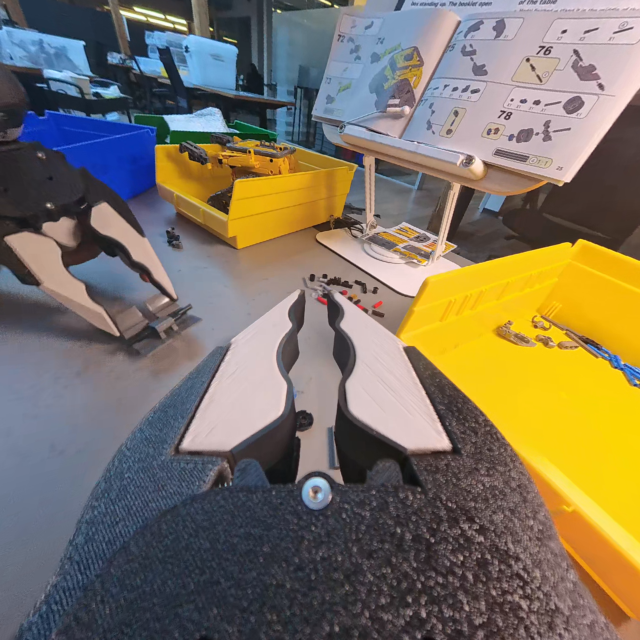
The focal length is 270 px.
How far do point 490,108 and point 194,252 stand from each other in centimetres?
39.4

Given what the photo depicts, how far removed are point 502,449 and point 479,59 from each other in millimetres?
392

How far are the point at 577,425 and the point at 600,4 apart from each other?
364 mm

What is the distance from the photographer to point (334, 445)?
202 millimetres

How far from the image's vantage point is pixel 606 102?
0.224 meters

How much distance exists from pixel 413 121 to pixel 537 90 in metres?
0.118

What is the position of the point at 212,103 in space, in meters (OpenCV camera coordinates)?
(-1.249, -2.515, 3.119)

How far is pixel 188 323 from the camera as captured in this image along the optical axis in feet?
0.874

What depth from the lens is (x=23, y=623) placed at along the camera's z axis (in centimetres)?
11.9

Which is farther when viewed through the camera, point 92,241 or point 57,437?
point 92,241

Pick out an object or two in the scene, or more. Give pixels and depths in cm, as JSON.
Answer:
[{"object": "yellow bin", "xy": [519, 398], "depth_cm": 25.4}]

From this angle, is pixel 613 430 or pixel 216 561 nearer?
pixel 216 561

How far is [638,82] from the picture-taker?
0.702ft

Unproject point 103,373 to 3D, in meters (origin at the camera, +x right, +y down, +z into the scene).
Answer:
(-0.180, 0.044, 0.224)

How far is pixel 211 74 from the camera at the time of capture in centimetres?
328.9

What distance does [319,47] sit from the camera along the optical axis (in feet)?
14.020

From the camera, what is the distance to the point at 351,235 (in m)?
0.498

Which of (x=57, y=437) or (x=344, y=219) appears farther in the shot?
(x=344, y=219)
